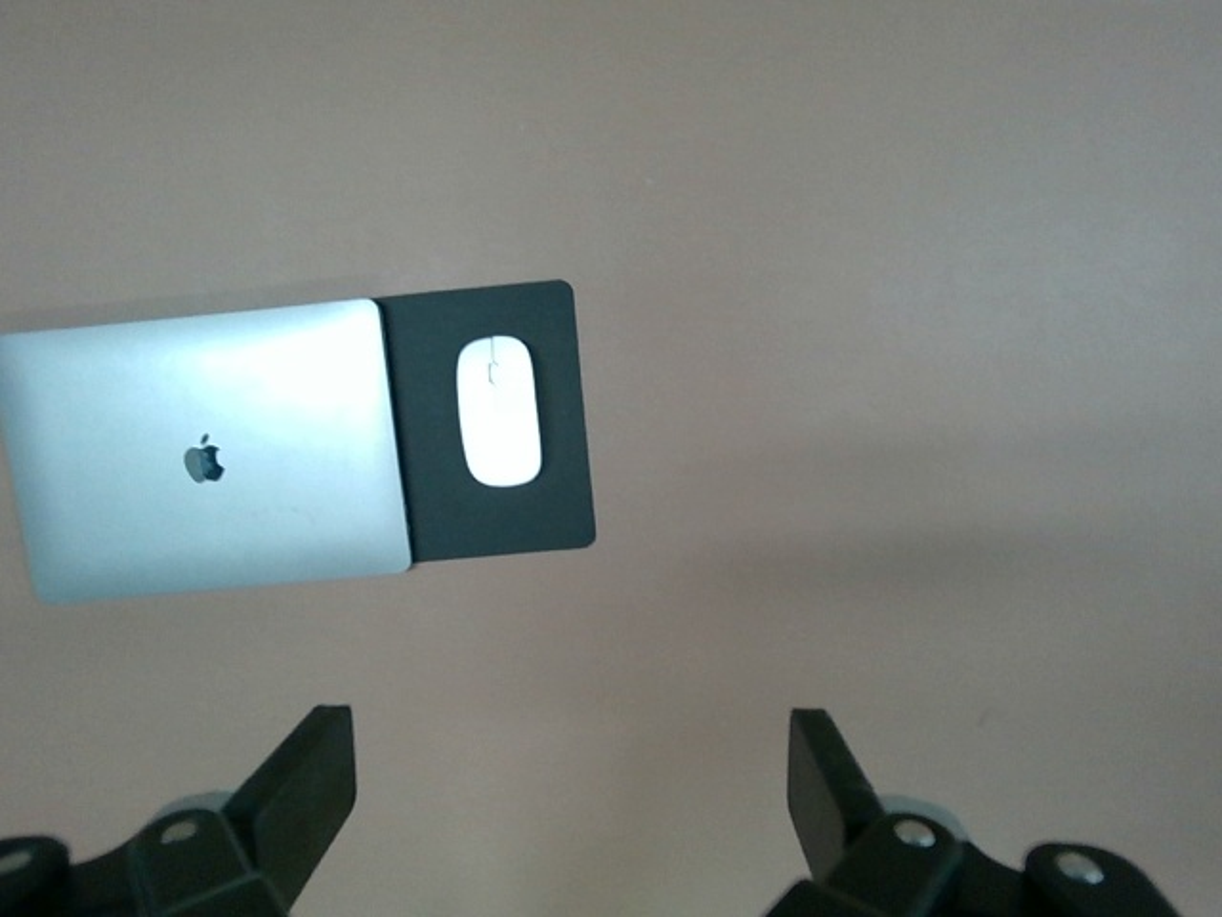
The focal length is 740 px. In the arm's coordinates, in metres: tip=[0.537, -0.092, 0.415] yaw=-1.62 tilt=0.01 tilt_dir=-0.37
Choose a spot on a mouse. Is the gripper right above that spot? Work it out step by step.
Mouse: pixel (499, 409)
Spot straight below the gripper: (603, 503)
Offset right in the picture ≈ -0.077 m
Offset up in the picture ≈ 0.075 m
Picture right, in the arm's axes = (cos(yaw), sin(yaw)) = (cos(-1.62), sin(-1.62)) = (-0.049, -0.999)
Picture up, in the arm's axes = (-sin(yaw), cos(yaw)) = (0.999, -0.049)
Move = offset right × picture right + offset up × picture up = -0.077 × (-0.049, -0.999) + 0.075 × (0.999, -0.049) = (0.079, 0.073) m
New position = tip + move = (0.537, -0.092) + (0.079, 0.073) = (0.616, -0.019) m
Distance to move = √(0.079² + 0.073²) = 0.108 m
Lined up (within 0.02 m)? 0.108 ≥ 0.02, so no
